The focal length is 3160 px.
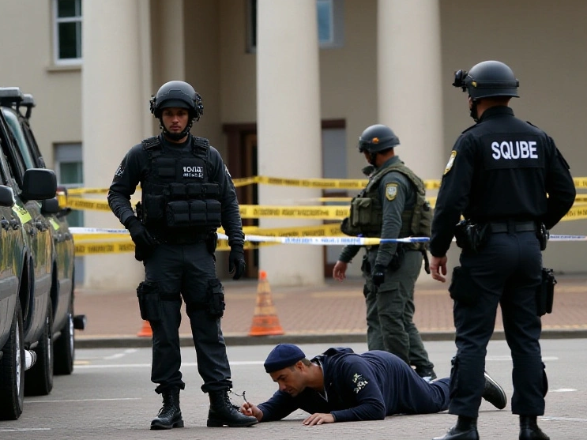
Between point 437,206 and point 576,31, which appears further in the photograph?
point 576,31

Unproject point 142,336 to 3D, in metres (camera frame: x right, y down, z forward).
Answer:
(-1.75, 1.35, 36.75)

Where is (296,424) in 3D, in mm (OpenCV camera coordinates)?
(18, 1187, 18324)

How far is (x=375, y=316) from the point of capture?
23.7m

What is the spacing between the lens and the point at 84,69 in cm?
5783

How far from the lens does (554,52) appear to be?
62.4 meters

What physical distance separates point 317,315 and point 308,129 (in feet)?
38.9

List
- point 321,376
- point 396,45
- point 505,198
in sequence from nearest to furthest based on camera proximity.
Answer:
point 505,198, point 321,376, point 396,45

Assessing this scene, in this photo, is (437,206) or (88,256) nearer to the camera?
(437,206)

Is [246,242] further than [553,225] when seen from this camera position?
Yes

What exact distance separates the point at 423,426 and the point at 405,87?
36988 millimetres

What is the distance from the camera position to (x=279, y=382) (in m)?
17.6

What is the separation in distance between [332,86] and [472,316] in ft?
160

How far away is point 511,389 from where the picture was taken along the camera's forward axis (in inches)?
925

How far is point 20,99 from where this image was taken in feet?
92.6

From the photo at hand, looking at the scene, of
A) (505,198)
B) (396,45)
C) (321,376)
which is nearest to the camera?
(505,198)

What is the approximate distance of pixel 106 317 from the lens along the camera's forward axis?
45.1 m

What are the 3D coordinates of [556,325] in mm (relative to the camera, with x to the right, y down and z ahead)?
(3078, 1238, 36958)

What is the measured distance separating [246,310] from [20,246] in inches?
1062

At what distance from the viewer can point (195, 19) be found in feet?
207

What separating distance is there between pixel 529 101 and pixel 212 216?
45107mm

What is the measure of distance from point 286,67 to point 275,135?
1.20m

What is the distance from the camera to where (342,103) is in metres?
64.0
